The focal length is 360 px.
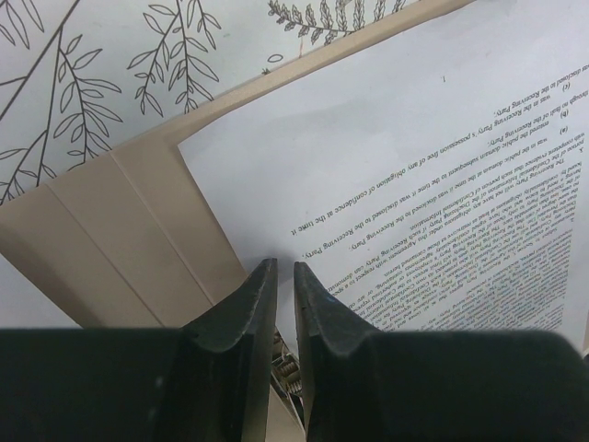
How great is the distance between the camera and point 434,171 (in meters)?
0.162

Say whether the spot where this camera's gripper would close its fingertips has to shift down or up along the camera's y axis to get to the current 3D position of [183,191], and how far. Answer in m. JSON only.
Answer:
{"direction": "up", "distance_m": 0.030}

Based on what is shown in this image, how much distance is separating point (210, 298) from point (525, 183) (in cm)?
16.8

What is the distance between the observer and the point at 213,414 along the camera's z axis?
0.168 feet

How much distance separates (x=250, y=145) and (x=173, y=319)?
0.256 feet

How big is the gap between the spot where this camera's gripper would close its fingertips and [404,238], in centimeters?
6.4

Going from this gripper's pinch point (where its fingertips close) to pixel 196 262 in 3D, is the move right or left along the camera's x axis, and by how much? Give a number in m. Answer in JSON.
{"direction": "left", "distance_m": 0.034}

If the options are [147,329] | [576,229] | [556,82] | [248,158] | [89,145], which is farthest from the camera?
[576,229]

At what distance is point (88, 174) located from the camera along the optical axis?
11.3 cm

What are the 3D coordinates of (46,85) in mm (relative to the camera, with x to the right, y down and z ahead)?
(-67, -39, 100)

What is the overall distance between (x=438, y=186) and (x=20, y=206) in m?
0.163

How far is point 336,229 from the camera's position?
15.7cm

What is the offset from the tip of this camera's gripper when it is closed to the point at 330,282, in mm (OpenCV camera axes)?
(22, 9, 19)

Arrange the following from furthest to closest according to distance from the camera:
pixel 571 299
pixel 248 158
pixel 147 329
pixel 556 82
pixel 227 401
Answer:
pixel 571 299 > pixel 556 82 > pixel 248 158 > pixel 227 401 > pixel 147 329

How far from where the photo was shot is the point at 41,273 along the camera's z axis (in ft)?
0.399

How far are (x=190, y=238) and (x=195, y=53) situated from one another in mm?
64

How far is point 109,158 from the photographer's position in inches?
4.45

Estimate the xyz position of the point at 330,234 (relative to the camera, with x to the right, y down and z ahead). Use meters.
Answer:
(0.019, 0.004, 0.157)

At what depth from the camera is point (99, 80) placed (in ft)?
0.340

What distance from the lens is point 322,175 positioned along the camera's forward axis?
5.66 inches

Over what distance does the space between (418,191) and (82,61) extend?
0.450 feet

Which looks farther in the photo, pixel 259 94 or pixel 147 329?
pixel 259 94

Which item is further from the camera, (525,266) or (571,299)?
(571,299)

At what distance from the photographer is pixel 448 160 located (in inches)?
6.38

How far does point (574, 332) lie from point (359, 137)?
26.1 cm

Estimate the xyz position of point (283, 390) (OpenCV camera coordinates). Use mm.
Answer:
(-2, 89, 192)
